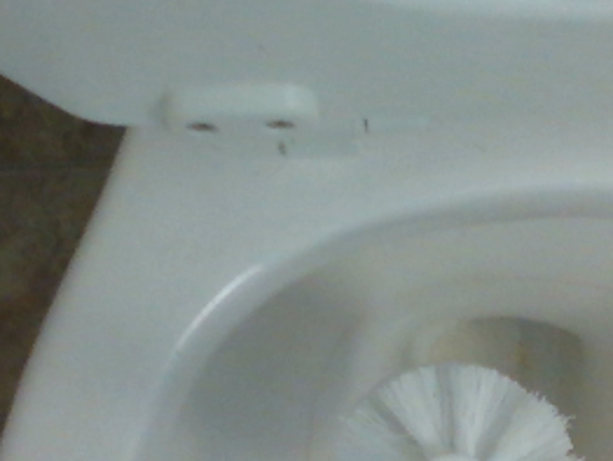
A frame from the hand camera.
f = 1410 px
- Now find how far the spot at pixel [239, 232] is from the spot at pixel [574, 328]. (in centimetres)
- roughly 23.8 cm
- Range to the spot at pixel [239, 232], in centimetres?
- Roughly 41.5 cm from the viewpoint.
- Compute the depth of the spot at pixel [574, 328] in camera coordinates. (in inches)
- It's 24.0 in away.
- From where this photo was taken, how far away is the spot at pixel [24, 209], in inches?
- About 32.3 in from the camera.
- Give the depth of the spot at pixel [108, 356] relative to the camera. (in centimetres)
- Its depth is about 41.1 cm.
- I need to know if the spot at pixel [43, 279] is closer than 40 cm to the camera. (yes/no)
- no
